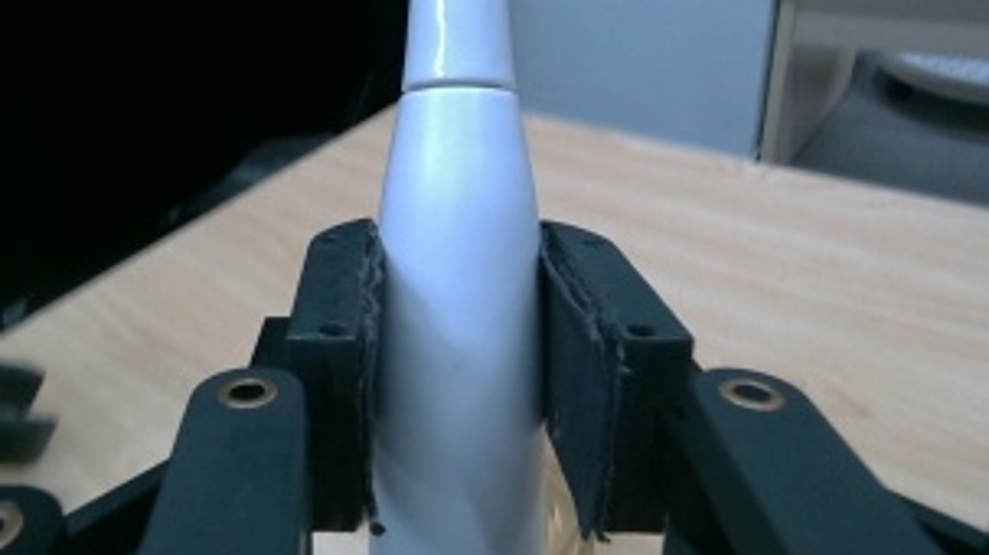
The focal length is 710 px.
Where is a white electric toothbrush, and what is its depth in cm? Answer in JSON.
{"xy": [458, 432], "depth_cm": 9.3}
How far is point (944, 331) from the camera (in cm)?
33.1
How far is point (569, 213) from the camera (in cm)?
46.2
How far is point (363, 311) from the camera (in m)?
0.083
